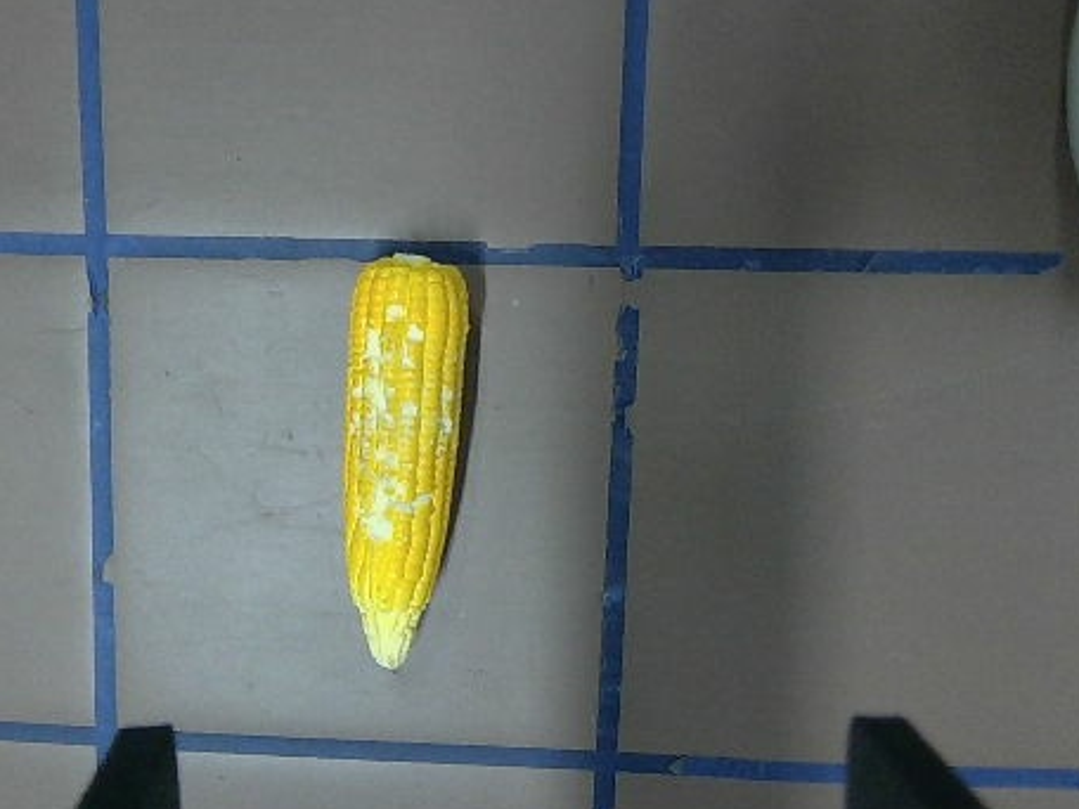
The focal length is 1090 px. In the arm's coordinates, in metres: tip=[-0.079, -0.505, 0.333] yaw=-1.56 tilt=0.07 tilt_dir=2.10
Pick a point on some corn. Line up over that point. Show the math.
Corn: pixel (408, 320)
Where the gripper would land: (493, 373)
Error right in the picture ≈ -0.035 m
Error up in the picture ≈ 0.030 m
Picture right, in the arm's axes = (cos(yaw), sin(yaw)) = (cos(-1.56), sin(-1.56)) = (0.011, -1.000)
Picture up, in the arm's axes = (-sin(yaw), cos(yaw)) = (1.000, 0.011)
Move = error right × picture right + error up × picture up = -0.035 × (0.011, -1.000) + 0.030 × (1.000, 0.011) = (0.030, 0.035) m
New position = tip + move = (-0.079, -0.505) + (0.030, 0.035) = (-0.049, -0.470) m
Length of the move = √(0.030² + 0.035²) = 0.046 m
Lined up before moving (within 0.02 m)? 0.046 ≥ 0.02, so no
